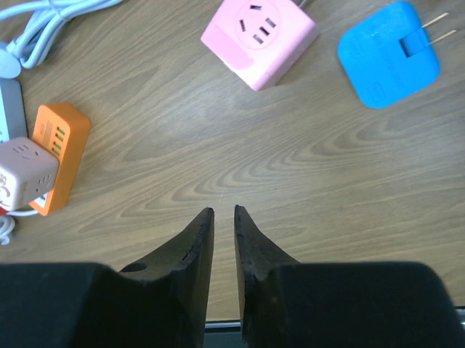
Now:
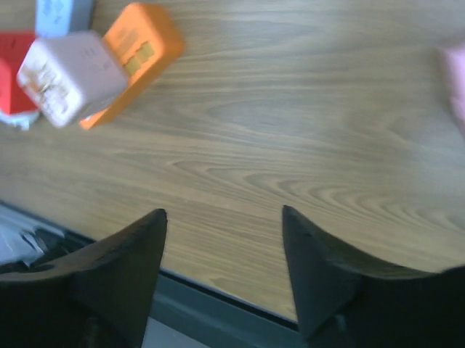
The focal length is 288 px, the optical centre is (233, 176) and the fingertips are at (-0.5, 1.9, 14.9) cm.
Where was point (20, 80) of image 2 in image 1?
out of view
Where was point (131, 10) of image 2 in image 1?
[41, 110]
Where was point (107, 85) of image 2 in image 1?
[38, 166]
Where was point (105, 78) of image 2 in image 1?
[37, 162]
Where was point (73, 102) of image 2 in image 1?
[12, 186]
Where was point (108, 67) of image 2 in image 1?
[38, 155]
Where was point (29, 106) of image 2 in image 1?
out of view
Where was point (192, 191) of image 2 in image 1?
[144, 232]
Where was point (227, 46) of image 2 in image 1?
[114, 107]
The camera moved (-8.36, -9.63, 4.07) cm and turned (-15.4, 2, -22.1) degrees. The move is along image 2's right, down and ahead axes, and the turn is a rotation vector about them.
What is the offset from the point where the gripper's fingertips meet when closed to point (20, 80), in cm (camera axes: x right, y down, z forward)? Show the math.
Match in image 1: out of view, so can't triangulate
Estimated depth: about 24.1 cm
Right of the camera: about -18.1 cm
Down from the camera: about -8.1 cm
From the fingertips = (right, down, depth) - fingertips = (-18.1, -8.1, 24.1) - (-0.5, 1.9, 14.9) = (-17.6, -10.0, 9.2) cm
Between the fingers? no
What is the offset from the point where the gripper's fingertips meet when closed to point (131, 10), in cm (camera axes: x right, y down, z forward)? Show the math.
Match in image 1: (41, 110)
Lens distortion: small
Corrected for the turn = (41, 110) rotated by (15.4, -2, 22.1) degrees = (59, -66)
Parallax in y = -66 - 10 = -76 px
Pixels from centre = -66 - 176 = -242 px
Depth = (focal length * move down - pixels from centre * move ahead) / parallax = (288 * (-9.63) - (-242) * 4.07) / (-76) = (-2773.44 - (-984.94)) / (-76) = -1788.5 / (-76) = 23.5 cm
Right of the camera: about -8.4 cm
Down from the camera: about -13.8 cm
From the fingertips = (right, down, depth) - fingertips = (-8.4, -13.8, 23.5) - (-0.5, 1.9, 14.9) = (-7.9, -15.7, 8.6) cm
Between the fingers? no
